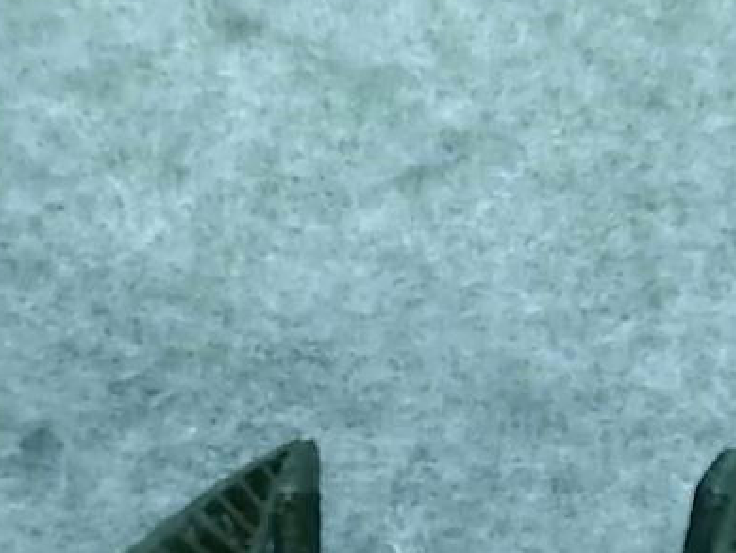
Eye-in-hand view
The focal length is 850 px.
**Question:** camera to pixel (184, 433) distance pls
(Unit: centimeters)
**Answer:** I'd estimate 13.3 centimeters.

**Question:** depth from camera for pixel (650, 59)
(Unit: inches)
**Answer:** Its depth is about 5.6 inches.

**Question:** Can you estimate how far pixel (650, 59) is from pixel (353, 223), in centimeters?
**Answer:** Around 5.7 centimeters, point to point.

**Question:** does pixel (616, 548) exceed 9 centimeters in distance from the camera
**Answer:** yes

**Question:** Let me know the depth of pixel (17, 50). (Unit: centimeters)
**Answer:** 13.8 centimeters.

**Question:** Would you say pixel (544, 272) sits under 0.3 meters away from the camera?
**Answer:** yes

